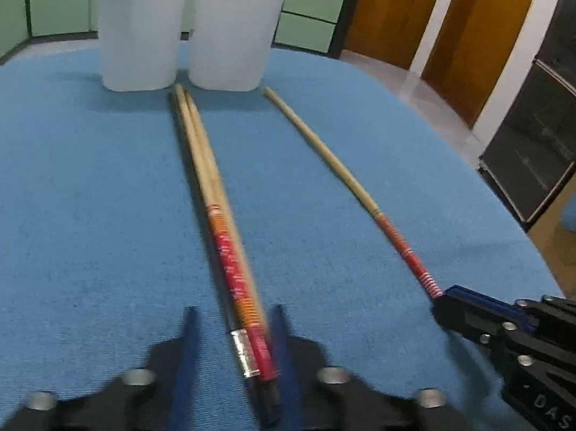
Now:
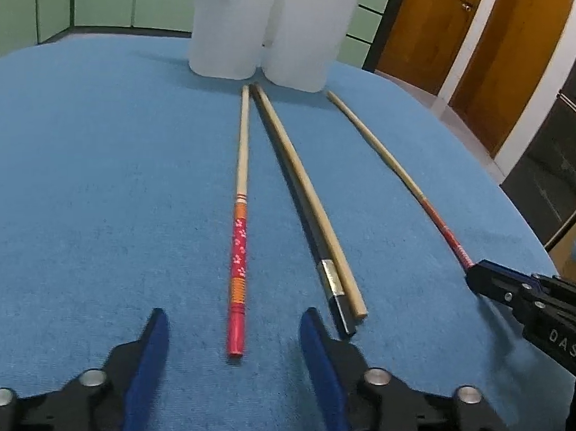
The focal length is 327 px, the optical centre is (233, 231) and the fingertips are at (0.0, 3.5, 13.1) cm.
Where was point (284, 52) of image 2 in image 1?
[207, 50]
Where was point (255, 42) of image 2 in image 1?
[170, 44]
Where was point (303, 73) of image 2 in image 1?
[233, 71]
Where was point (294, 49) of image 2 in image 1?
[219, 45]
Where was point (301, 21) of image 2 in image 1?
[224, 11]
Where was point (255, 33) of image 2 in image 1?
[168, 33]
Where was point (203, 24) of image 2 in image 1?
[108, 32]
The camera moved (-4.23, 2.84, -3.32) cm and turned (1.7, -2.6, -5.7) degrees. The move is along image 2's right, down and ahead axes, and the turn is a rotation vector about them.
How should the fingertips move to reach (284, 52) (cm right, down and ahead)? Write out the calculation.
Same point in image 1: (207, 50)
Lens distortion: too large to triangulate
Depth ≈ 26.7 cm
Right of the camera ≈ 4.7 cm
Down from the camera ≈ -16.6 cm
Offset = (right, down, depth) - fingertips = (4.7, -16.6, 26.7) - (0.0, 3.5, 13.1) = (4.7, -20.1, 13.6) cm
Between the fingers? no
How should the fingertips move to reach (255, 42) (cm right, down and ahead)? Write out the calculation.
Same point in image 1: (170, 44)
Lens distortion: too large to triangulate
Depth ≈ 25.6 cm
Right of the camera ≈ 1.9 cm
Down from the camera ≈ -16.9 cm
Offset = (right, down, depth) - fingertips = (1.9, -16.9, 25.6) - (0.0, 3.5, 13.1) = (1.9, -20.4, 12.5) cm
Between the fingers? no
